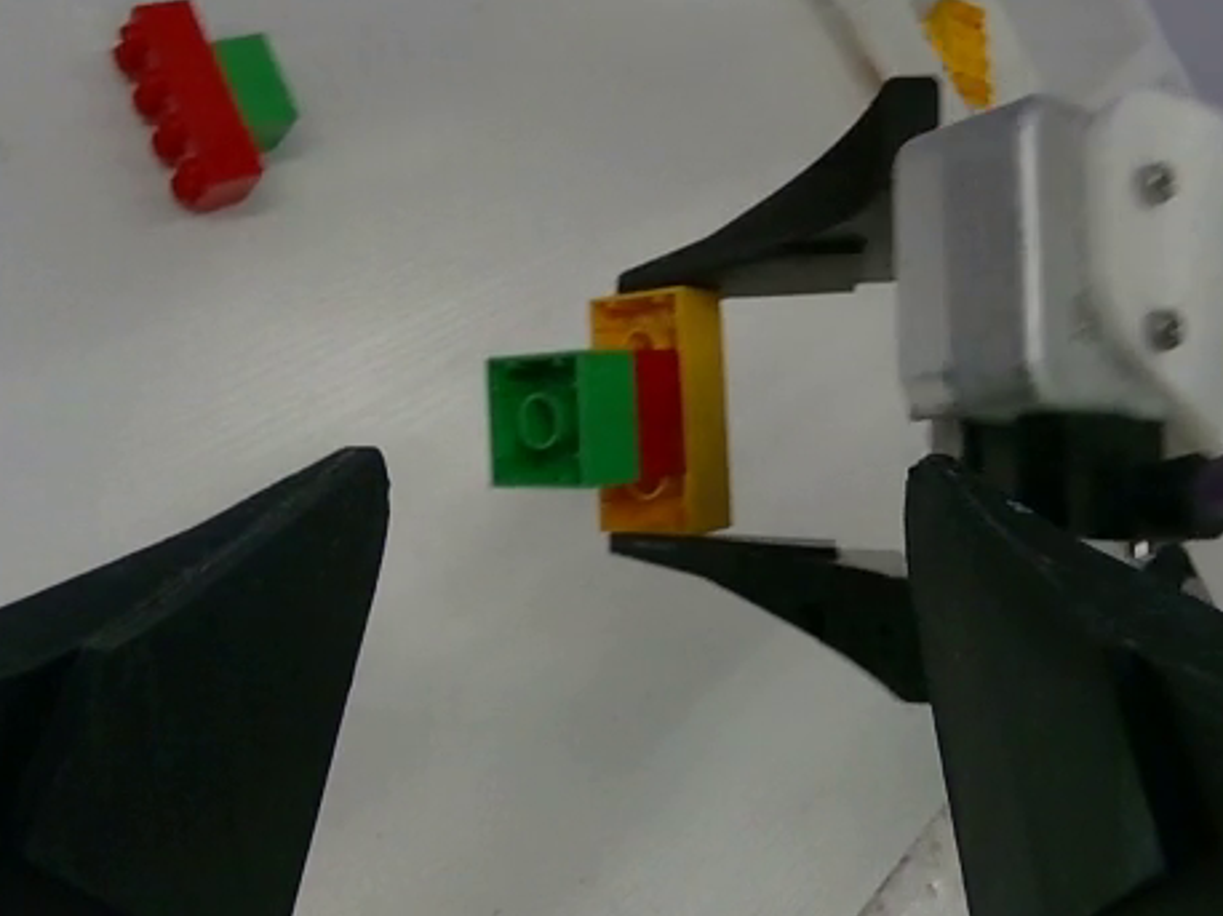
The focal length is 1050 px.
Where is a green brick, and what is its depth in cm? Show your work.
Position in the image: (564, 407)
Endpoints: (489, 425), (635, 416)
Size in pixels = √((635 - 489)² + (425 - 416)²) = 146 px
Real size ≈ 3.6 cm
Distance = focal length · real size / size in pixels = 1050 · 3.6 / 146 = 25.9 cm
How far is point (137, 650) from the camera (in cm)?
8.2
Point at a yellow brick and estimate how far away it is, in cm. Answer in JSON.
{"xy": [676, 319], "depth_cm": 26.9}
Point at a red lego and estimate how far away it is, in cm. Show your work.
Position in the image: (166, 57)
Endpoints: (143, 7), (230, 205)
Size in pixels = √((230 - 143)² + (205 - 7)²) = 216 px
Real size ≈ 6.7 cm
Distance = focal length · real size / size in pixels = 1050 · 6.7 / 216 = 32.6 cm
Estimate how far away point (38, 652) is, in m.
0.076
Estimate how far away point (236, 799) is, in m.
0.101
